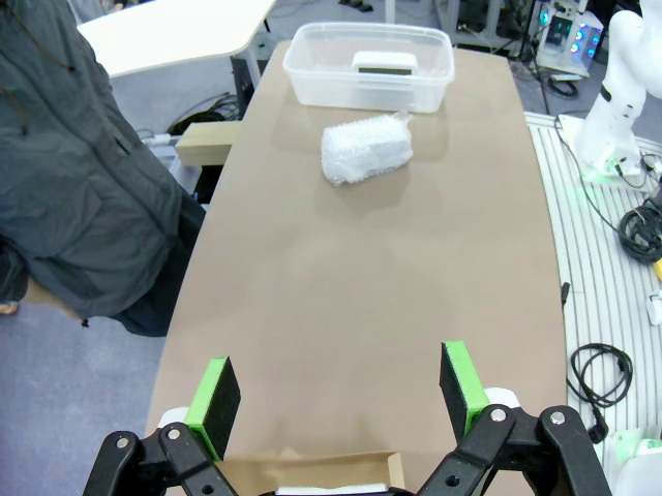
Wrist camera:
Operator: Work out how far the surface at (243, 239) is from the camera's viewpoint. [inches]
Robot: 24 inches.
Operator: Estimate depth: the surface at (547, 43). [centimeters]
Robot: 219 centimeters.
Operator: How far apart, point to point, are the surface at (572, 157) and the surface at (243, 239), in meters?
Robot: 0.83 meters.
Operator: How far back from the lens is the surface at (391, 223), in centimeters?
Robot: 60 centimeters.
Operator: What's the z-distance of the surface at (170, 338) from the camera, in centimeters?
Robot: 53 centimeters.
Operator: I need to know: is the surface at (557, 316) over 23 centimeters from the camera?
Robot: Yes.
